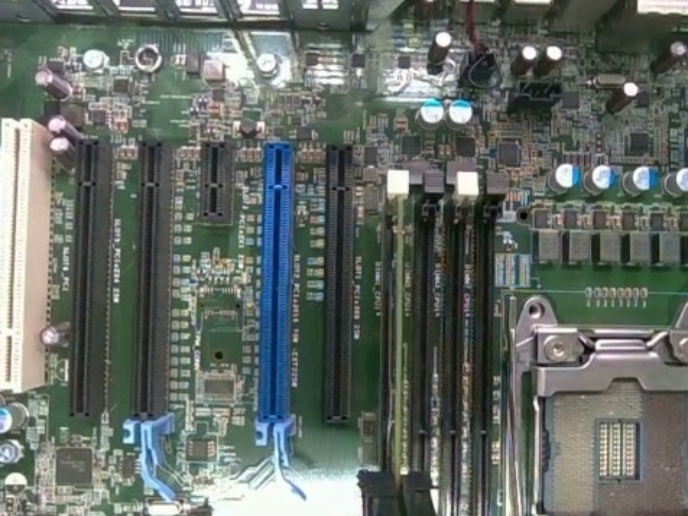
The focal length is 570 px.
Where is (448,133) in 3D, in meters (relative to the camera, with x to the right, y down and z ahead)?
(0.036, -0.043, 0.197)

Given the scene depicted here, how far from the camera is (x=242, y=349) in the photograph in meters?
0.193

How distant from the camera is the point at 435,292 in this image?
0.192m

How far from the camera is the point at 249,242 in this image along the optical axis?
19.5cm

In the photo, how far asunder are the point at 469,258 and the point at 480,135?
0.043m

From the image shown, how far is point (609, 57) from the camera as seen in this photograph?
198 mm

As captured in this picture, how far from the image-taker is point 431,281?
19.2 cm

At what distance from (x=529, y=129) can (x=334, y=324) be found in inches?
3.76

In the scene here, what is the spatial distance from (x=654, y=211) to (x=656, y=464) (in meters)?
0.087

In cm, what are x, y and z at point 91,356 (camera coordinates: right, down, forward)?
(-8.4, 3.3, 19.1)

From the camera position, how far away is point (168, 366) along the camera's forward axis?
7.57 inches

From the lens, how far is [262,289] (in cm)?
18.7

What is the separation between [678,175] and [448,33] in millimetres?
90

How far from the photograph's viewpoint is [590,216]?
7.62 inches

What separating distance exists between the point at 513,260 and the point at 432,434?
6.5 cm

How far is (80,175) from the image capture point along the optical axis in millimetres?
190

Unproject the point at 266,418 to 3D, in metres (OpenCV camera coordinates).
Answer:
(-0.025, 0.052, 0.182)

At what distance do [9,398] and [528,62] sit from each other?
8.09 inches
